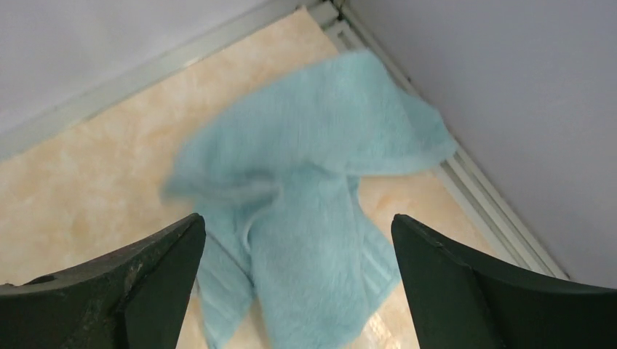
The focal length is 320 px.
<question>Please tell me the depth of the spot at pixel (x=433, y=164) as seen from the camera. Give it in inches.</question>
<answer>12.0 in</answer>
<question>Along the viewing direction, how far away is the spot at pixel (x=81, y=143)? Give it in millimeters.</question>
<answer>262 mm</answer>
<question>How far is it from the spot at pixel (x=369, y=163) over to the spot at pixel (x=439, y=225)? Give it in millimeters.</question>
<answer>86 mm</answer>
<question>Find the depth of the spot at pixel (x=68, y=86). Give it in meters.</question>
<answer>0.257 m</answer>
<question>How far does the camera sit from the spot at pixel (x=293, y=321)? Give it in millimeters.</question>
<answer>252 mm</answer>
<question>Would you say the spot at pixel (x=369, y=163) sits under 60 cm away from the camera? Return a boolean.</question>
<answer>true</answer>
